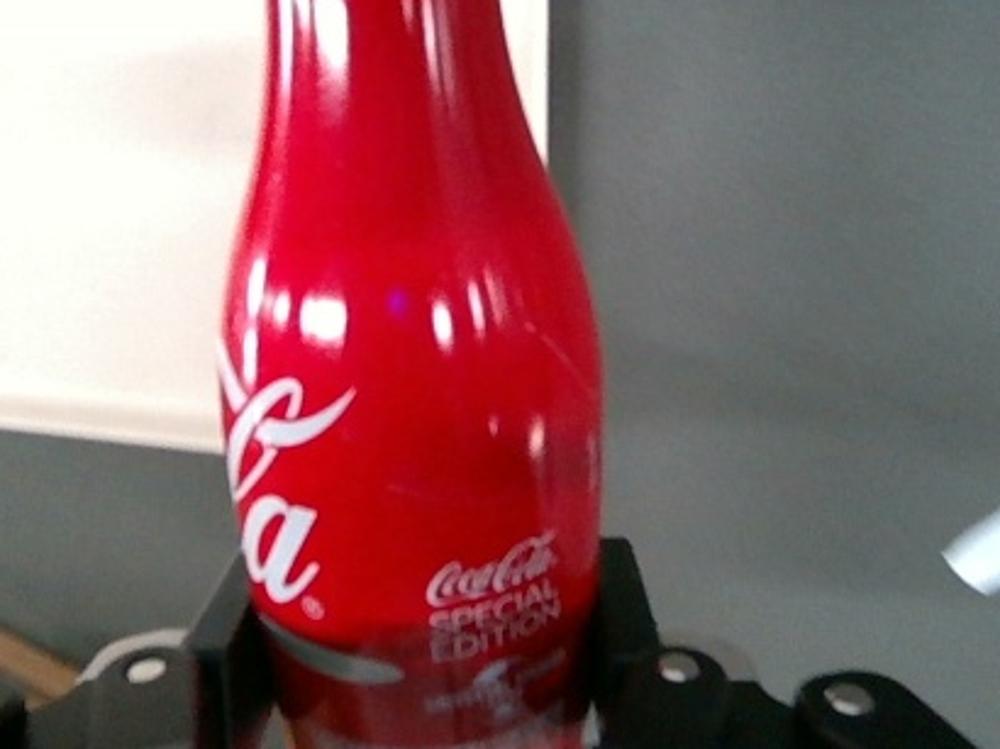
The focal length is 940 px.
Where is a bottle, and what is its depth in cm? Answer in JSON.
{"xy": [410, 372], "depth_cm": 10.6}
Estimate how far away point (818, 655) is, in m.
0.306
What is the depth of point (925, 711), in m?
0.098
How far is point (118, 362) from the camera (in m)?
0.321
